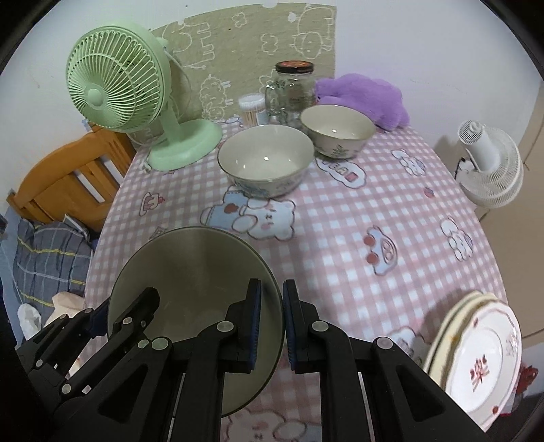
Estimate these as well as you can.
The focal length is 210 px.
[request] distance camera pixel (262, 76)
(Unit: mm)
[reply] 372
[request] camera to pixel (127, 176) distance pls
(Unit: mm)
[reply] 375
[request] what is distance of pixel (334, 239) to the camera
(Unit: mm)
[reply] 255
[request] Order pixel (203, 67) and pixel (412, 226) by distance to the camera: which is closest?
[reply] pixel (412, 226)
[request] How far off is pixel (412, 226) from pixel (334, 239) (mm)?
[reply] 126
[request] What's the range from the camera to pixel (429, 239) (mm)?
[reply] 238
